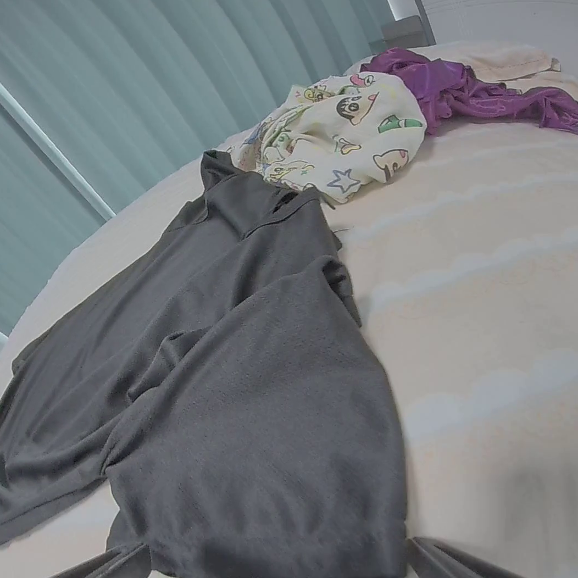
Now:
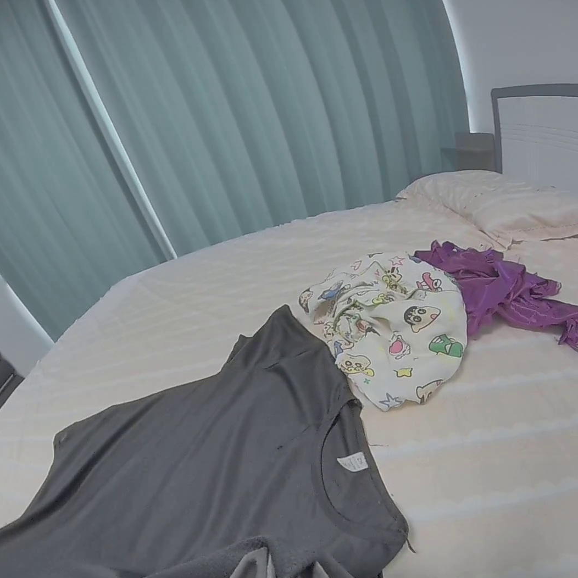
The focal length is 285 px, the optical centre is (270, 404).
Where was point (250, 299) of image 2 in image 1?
[180, 200]
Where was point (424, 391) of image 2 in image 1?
[386, 160]
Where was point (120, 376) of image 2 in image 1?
[55, 320]
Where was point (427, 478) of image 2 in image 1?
[426, 239]
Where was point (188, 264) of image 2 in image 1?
[124, 212]
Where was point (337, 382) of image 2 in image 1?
[271, 194]
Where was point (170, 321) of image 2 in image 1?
[104, 254]
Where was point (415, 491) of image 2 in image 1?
[414, 256]
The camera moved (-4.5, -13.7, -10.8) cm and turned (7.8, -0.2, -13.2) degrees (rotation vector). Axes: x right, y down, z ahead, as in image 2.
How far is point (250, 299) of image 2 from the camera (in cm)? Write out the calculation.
Same point in image 1: (180, 200)
Lens distortion: too large to triangulate
Depth ≈ 68.4 cm
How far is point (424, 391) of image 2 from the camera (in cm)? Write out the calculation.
Same point in image 1: (386, 160)
Lens distortion: too large to triangulate
Depth ≈ 31.9 cm
